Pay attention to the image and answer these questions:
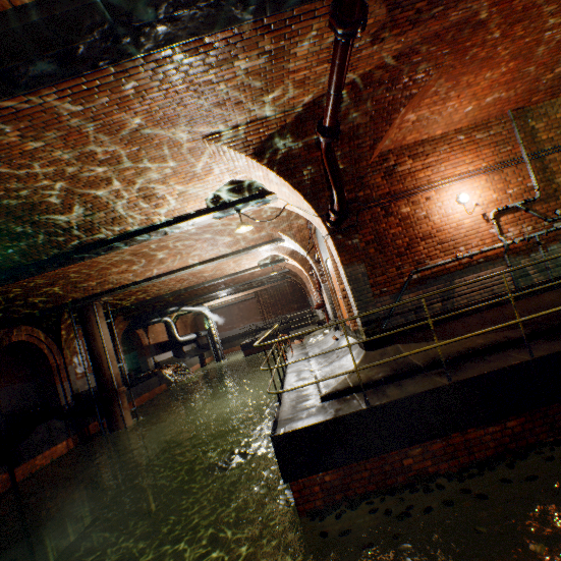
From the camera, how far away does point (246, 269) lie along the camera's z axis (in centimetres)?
1748

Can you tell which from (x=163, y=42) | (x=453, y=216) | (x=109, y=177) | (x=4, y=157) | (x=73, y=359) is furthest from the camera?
(x=73, y=359)

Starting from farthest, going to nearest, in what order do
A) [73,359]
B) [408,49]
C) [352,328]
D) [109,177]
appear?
[73,359], [352,328], [109,177], [408,49]

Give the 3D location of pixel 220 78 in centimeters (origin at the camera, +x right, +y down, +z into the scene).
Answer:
(-74, -249, 414)

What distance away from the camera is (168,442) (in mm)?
20982

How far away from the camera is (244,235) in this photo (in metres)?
11.6

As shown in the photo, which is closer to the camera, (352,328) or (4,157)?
(4,157)

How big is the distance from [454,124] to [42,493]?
17.1m

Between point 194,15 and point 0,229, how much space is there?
5.86m

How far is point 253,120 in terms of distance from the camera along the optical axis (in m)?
5.35

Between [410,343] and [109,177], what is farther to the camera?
[410,343]

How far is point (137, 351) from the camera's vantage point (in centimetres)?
2685

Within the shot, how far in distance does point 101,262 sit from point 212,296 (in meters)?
16.9

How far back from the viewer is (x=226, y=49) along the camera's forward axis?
3.60m

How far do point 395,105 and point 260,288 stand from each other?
88.0ft

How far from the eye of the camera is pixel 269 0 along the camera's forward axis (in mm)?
2901

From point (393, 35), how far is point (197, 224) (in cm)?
533

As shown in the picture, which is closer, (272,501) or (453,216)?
(453,216)

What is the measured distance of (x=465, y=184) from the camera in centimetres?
717

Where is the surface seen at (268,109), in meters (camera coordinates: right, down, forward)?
(-0.18, -2.66, 5.19)

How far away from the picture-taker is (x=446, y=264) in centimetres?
705

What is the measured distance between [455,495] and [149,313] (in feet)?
70.5

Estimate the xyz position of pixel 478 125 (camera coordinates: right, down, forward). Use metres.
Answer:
(4.40, -3.43, 7.27)
